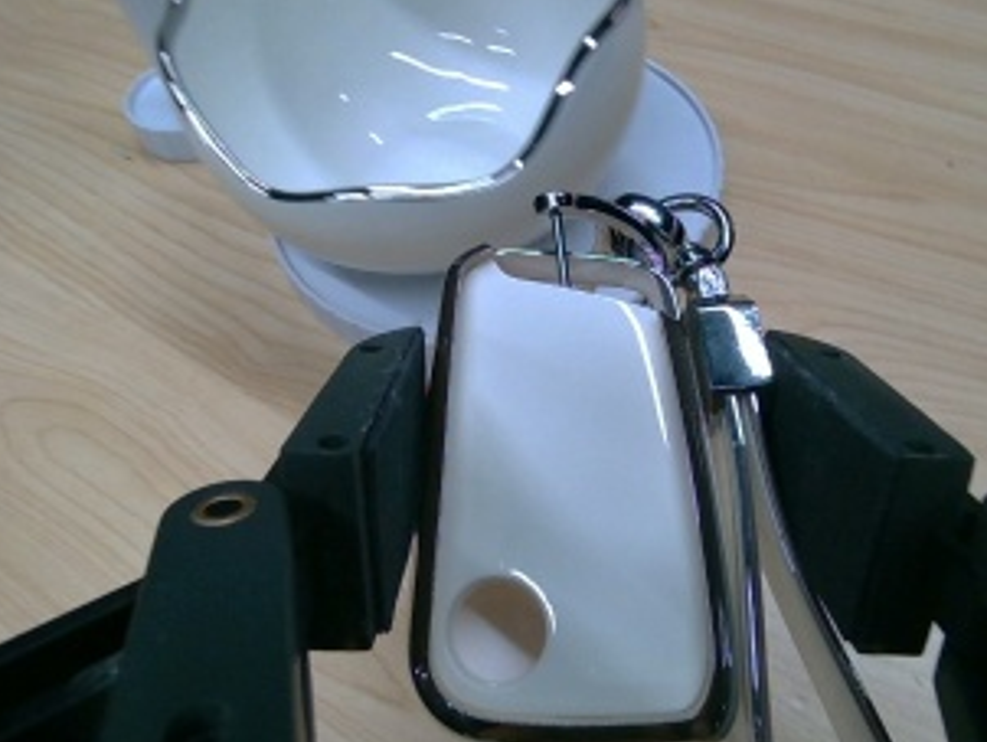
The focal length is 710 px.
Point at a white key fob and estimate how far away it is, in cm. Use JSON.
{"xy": [567, 622], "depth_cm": 7.2}
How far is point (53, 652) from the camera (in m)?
0.063
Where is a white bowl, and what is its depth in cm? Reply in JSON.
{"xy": [403, 99], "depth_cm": 25.7}
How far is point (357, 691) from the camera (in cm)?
17.9
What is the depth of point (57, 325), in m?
0.256
